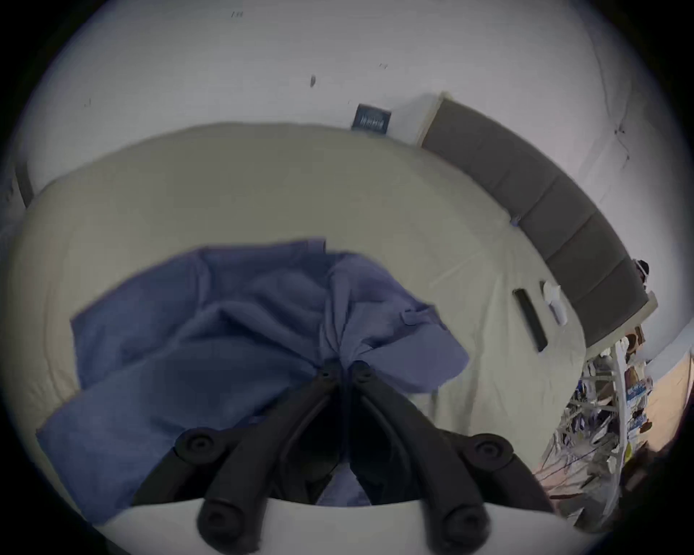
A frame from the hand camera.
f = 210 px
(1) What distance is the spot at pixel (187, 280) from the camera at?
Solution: The depth is 160 millimetres.
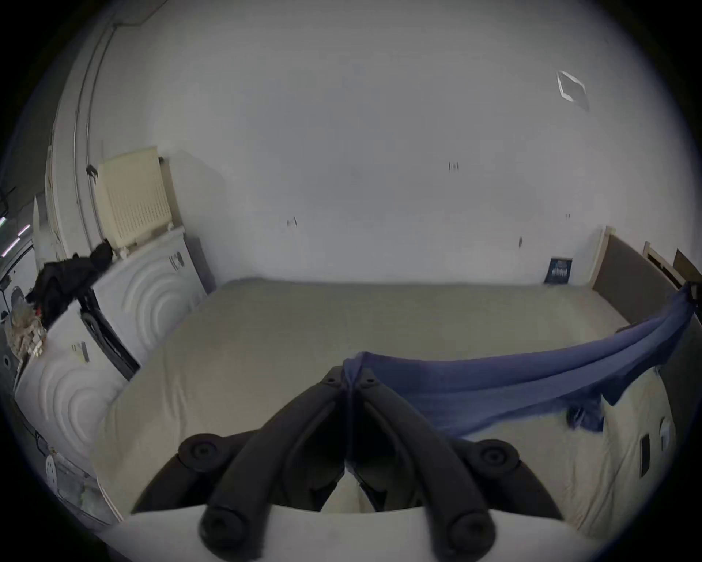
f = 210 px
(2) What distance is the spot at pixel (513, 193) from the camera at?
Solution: The depth is 587 millimetres.
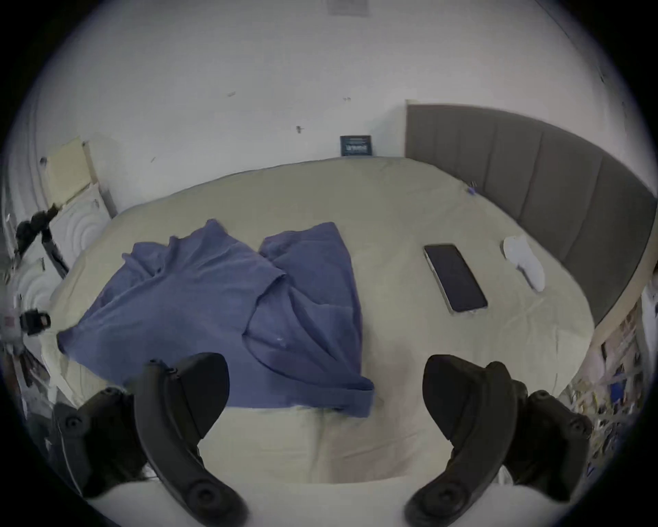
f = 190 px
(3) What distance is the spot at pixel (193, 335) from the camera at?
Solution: The depth is 221 millimetres.
